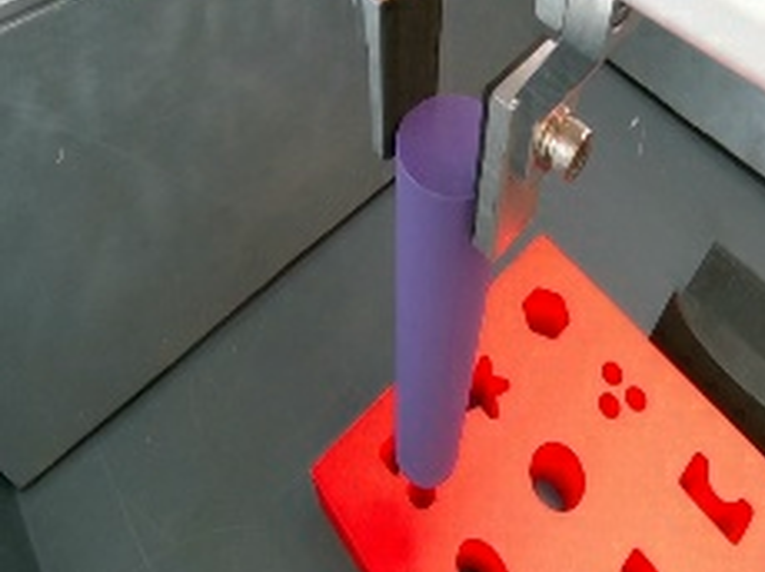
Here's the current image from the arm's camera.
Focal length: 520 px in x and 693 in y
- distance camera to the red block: 314 mm
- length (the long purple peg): 159 mm
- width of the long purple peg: 31 mm
